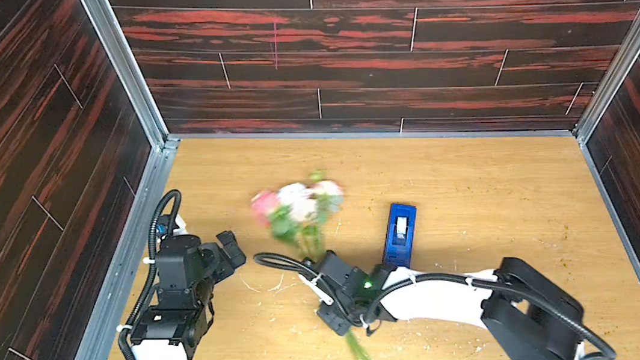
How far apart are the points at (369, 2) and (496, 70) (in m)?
0.37
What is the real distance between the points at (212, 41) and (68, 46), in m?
0.28
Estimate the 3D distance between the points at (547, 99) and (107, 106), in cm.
107.8
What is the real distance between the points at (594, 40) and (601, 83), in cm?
14.7
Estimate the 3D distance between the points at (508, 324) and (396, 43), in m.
0.71
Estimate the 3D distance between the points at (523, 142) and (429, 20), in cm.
46.6
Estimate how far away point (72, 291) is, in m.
0.89
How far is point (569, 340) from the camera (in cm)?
50.7
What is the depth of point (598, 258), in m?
0.99
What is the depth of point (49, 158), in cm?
81.6
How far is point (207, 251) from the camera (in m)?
0.73
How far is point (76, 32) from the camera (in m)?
0.90
